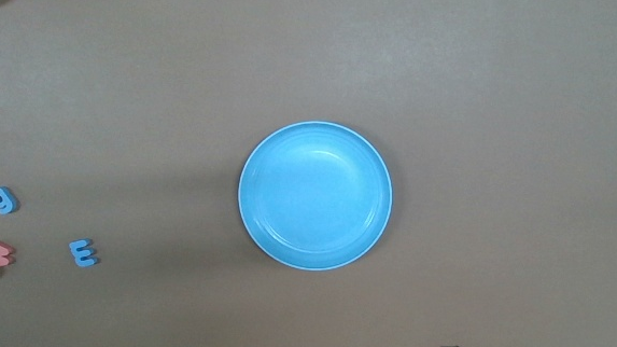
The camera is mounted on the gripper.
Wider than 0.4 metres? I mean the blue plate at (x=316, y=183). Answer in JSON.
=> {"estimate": false}
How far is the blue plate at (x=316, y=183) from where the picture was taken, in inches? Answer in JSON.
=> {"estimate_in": 21.7}
